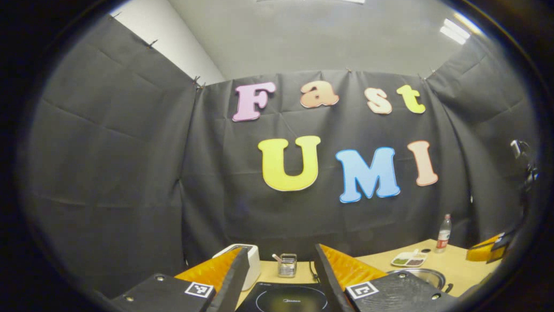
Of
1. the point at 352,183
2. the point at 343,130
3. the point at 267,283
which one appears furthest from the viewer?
the point at 343,130

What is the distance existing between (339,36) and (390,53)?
86.4 cm

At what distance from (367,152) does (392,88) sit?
2.371 feet

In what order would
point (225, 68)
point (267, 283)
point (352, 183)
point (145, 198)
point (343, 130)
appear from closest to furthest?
point (267, 283) → point (145, 198) → point (352, 183) → point (343, 130) → point (225, 68)

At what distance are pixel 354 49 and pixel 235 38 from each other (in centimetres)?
179.1

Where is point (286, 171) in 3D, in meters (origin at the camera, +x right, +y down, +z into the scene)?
(0.053, 0.095, 0.946)

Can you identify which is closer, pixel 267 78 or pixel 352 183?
pixel 352 183

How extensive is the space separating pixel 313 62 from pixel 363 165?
2308 mm

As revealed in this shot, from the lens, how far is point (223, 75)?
8.789 feet

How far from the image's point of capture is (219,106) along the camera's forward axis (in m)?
1.185

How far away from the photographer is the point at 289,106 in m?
1.093

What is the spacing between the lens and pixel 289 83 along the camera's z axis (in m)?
1.187

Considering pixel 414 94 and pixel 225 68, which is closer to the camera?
pixel 414 94

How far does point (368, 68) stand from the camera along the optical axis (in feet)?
7.242

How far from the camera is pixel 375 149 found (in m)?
0.904

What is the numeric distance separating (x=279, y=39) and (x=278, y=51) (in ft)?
0.845

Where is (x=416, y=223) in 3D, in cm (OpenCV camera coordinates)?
(85.6, 45.7, 70.9)

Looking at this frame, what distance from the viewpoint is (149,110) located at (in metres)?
0.790

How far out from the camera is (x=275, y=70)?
2.581m

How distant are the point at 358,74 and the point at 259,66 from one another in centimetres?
192.0

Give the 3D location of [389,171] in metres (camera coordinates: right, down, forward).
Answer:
(0.658, 0.098, 0.850)

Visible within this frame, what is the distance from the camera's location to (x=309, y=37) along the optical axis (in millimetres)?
1911

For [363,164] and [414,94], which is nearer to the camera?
[363,164]
